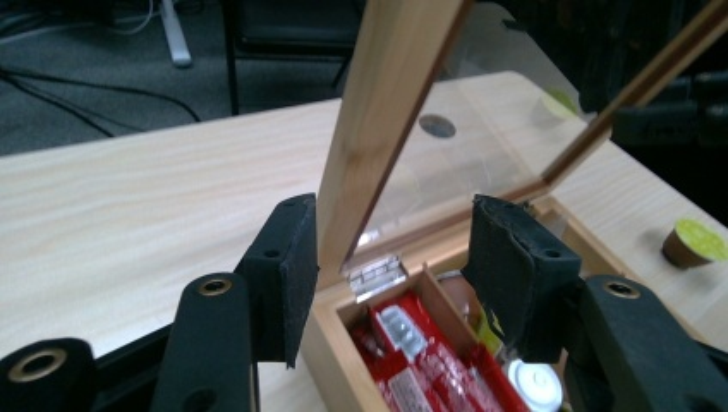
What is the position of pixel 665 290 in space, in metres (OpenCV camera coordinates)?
(0.302, 0.085, 0.370)

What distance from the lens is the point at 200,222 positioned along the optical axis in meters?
0.32

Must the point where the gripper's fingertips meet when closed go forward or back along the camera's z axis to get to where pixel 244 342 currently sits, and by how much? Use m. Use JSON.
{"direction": "back", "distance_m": 0.058}

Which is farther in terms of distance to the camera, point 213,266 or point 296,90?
point 296,90

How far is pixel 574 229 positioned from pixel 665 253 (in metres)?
0.19

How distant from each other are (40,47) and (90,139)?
0.58 m

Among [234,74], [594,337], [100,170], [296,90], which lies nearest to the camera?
[594,337]

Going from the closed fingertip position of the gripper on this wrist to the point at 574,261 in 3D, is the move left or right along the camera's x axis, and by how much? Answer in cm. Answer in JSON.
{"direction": "right", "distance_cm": 3.1}

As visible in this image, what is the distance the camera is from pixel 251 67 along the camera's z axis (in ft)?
5.22

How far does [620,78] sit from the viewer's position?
0.698ft

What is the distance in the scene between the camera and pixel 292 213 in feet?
0.31

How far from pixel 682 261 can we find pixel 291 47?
0.96 meters

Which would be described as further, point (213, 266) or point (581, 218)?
point (581, 218)

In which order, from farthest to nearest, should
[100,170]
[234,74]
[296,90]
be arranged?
[296,90] > [234,74] > [100,170]

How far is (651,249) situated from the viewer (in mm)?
405

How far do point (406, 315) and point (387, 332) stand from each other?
0.02 metres

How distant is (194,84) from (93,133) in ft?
1.33

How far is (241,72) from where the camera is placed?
1552 mm

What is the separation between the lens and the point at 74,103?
1.24 metres

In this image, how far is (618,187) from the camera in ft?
1.54

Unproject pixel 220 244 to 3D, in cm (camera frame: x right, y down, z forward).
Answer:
(-11.9, 3.2, 30.8)

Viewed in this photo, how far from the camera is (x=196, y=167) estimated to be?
35.6cm

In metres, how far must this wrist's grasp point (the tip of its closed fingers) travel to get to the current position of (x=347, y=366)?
0.11

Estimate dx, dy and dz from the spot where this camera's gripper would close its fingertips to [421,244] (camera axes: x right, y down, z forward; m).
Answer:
(0.029, 0.018, 0.138)

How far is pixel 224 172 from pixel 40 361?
1.051 ft

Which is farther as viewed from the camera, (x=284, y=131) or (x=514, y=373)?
(x=284, y=131)

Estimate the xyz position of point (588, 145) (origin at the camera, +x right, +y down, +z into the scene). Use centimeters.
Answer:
(15.8, -4.3, 26.1)
